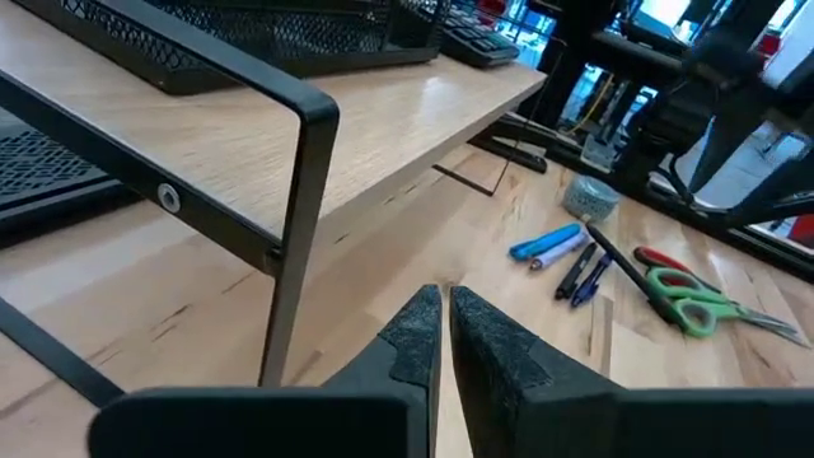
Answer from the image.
> Which image half, left or right, should the arm drop a lid in so it is on the other side from the dark pen at 566,288?
left
> Would the pale purple pen at 575,242 mostly fit inside a crop of the image's right half?
yes
